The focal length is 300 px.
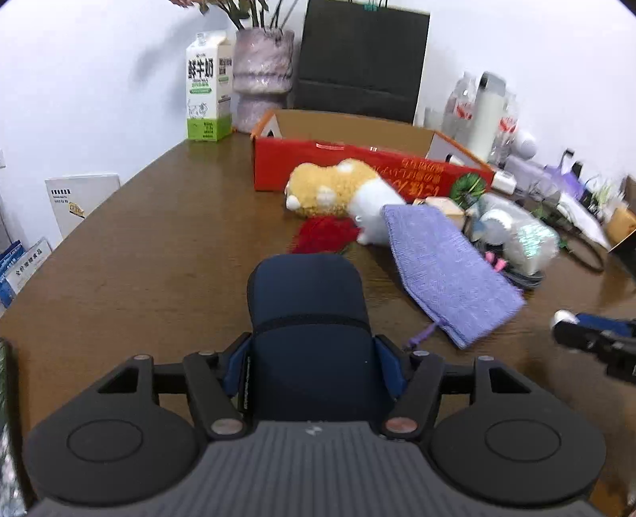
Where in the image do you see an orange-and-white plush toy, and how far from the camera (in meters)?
(342, 194), 0.294 meters

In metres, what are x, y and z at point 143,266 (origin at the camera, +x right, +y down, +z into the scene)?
(-0.154, 0.006, 0.232)

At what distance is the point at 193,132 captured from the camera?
0.528m

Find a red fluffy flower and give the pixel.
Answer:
(324, 234)

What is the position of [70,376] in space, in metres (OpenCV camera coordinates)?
(-0.166, 0.078, 0.137)

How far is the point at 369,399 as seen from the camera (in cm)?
11.0

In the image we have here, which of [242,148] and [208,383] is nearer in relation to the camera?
[208,383]

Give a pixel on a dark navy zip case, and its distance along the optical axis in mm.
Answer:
(310, 330), 126 mm

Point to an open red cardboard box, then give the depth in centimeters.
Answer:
(291,150), 32.6 centimeters

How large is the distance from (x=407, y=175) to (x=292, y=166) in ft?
0.463

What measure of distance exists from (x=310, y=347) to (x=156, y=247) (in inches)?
8.17

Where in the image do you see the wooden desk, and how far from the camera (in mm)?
(158, 258), 243 mm

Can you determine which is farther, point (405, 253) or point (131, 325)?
point (405, 253)

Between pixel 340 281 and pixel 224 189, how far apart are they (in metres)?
0.271

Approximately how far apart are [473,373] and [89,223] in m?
0.389

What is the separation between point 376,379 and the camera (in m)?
0.117

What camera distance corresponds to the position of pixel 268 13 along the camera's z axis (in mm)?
431

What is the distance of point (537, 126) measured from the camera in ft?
1.988

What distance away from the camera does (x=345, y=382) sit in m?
0.112

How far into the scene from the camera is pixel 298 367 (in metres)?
0.115

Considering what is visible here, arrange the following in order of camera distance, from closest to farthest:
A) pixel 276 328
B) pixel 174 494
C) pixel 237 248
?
pixel 174 494
pixel 276 328
pixel 237 248

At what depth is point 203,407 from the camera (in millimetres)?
64
